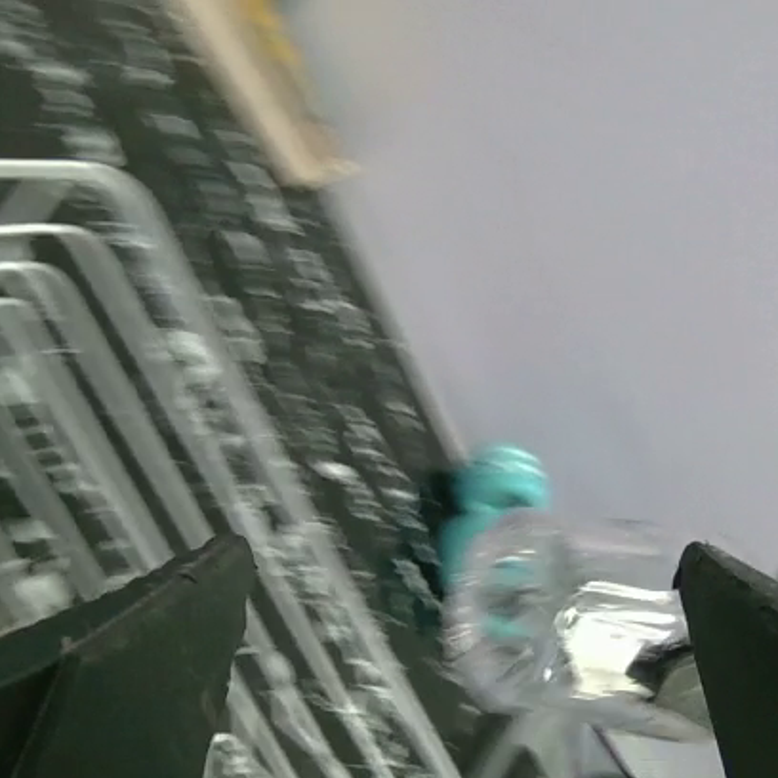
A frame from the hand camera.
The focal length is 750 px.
The dish rack at column 67, row 426 is located 13.0 inches from the end effector's fingertips.
